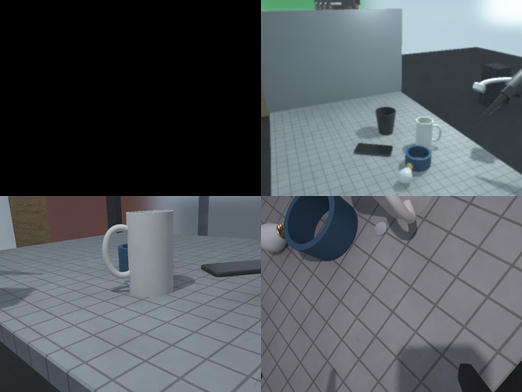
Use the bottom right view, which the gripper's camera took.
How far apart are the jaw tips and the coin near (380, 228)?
0.208 metres
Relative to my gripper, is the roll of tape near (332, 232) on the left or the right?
Left
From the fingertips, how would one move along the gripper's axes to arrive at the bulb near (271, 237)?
Left: 0.163 metres; up: 0.024 metres; forward: 0.256 metres
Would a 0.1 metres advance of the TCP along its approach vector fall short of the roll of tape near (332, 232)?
Yep
